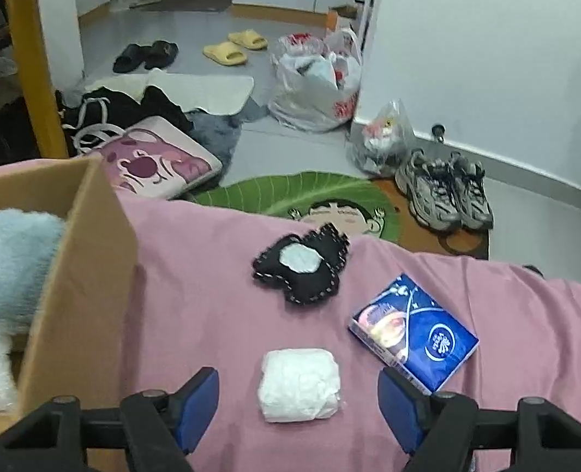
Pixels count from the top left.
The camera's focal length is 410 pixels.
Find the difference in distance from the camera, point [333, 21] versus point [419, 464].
The camera's distance to point [333, 21] is greater than its distance to point [419, 464] by 142.3 centimetres.

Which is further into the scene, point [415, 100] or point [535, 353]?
Of point [415, 100] and point [535, 353], the one farther from the camera is point [415, 100].

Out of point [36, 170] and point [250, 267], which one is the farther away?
Between point [36, 170] and point [250, 267], the object deeper in the scene is point [250, 267].

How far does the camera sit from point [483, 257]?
The z-distance from the camera to point [483, 257] is 97.6 centimetres.

